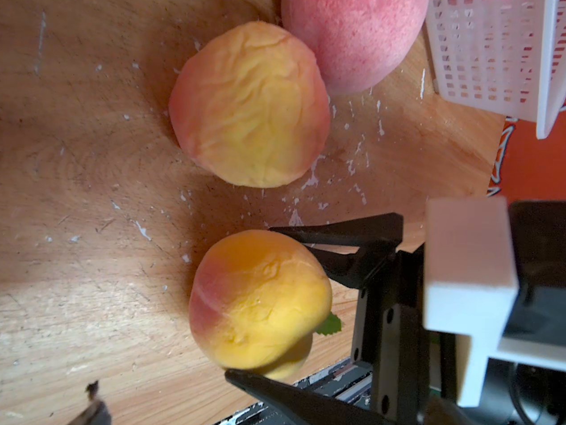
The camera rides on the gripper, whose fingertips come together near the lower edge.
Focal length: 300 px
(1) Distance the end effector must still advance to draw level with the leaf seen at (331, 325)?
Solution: ~7.2cm
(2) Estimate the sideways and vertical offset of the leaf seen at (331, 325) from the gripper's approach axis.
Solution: right: 4.2cm, then down: 2.7cm
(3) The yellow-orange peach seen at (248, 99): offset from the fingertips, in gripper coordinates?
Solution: left: 0.4cm, then up: 8.3cm, then forward: 6.7cm
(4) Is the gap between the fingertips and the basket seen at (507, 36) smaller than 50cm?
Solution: yes
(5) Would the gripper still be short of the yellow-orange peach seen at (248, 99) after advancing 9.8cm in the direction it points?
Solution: no
